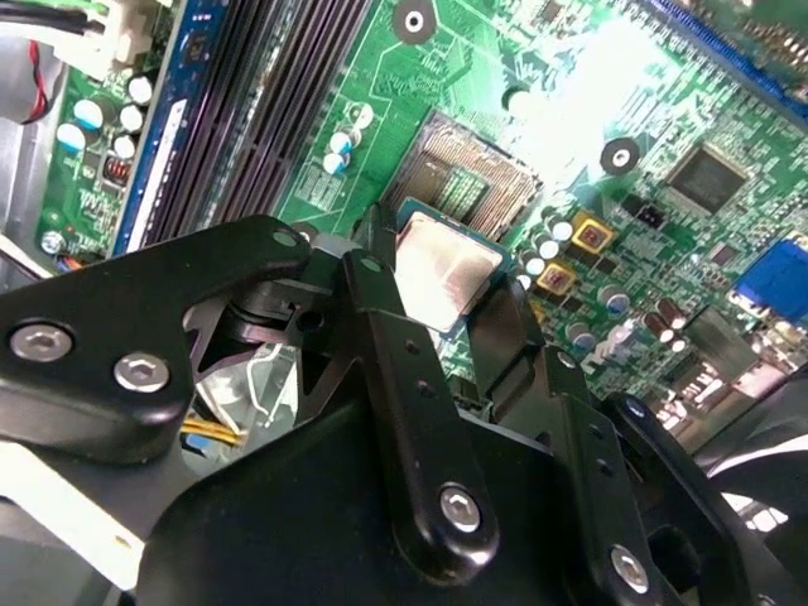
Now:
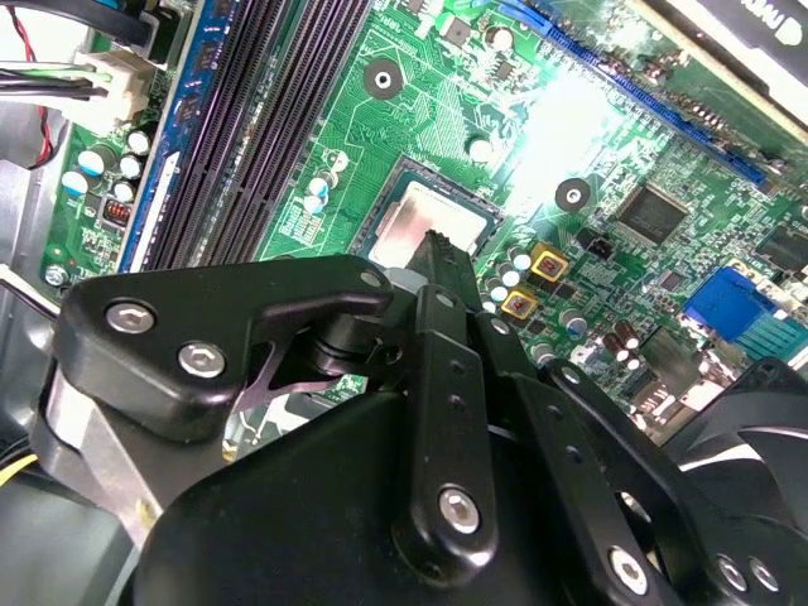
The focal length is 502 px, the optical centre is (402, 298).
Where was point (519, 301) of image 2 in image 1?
[556, 274]
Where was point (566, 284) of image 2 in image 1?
[607, 258]
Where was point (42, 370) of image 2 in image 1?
hidden
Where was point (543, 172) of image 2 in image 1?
[588, 130]
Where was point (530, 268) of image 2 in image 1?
[571, 238]
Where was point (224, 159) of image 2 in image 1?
[235, 112]
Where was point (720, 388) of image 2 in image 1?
[779, 373]
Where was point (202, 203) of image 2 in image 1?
[211, 162]
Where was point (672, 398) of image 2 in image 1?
[718, 383]
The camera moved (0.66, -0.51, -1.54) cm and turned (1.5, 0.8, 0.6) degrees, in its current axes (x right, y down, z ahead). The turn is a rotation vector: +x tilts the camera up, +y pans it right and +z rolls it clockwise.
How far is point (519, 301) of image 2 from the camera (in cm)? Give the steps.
In image 1: (556, 274)
Lens distortion: small
Corrected for the turn = (556, 274) rotated by (-1.5, -0.8, -0.6) degrees = (548, 286)
Parallax in x = 548 - 519 = 29 px
Pixels from centre = 548 - 402 = 146 px
Depth = (focal length · move right - pixels from centre · move ahead) / parallax = (502 · 0.66 - 146 · (-1.54)) / 29 = (331.32 - (-224.84)) / 29 = 556.16 / 29 = 19.2 cm
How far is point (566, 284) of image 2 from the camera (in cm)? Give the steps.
In image 1: (607, 258)
Lens distortion: small
Corrected for the turn = (607, 258) rotated by (-1.5, -0.8, -0.6) degrees = (598, 269)
Parallax in x = 598 - 566 = 32 px
Pixels from centre = 598 - 402 = 196 px
Depth = (focal length · move right - pixels from centre · move ahead) / parallax = (502 · 0.66 - 196 · (-1.54)) / 32 = (331.32 - (-301.84)) / 32 = 633.16 / 32 = 19.8 cm
